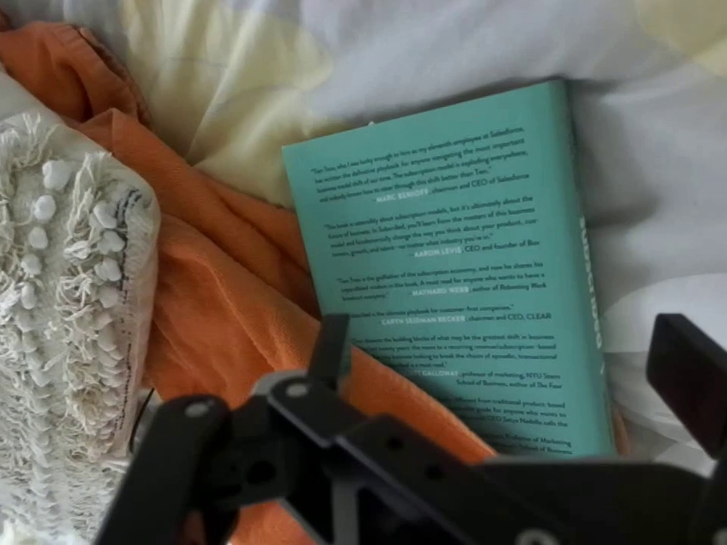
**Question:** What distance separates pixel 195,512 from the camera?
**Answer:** 3.4 inches.

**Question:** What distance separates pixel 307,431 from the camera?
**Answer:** 4.0 inches.

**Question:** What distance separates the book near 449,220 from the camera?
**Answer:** 11.5 inches.

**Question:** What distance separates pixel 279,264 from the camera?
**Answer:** 14.7 inches.

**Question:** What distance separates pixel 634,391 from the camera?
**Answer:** 11.2 inches.

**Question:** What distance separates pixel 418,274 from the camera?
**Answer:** 12.2 inches.

